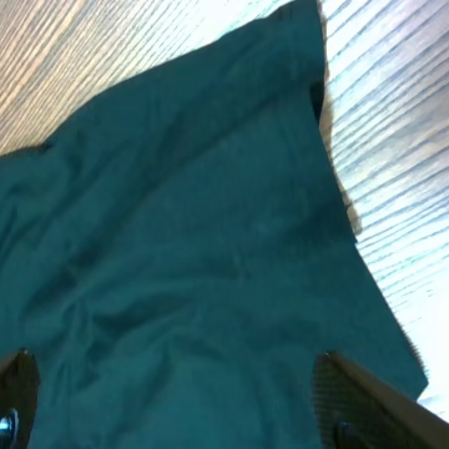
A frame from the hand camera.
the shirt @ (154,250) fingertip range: 10 in
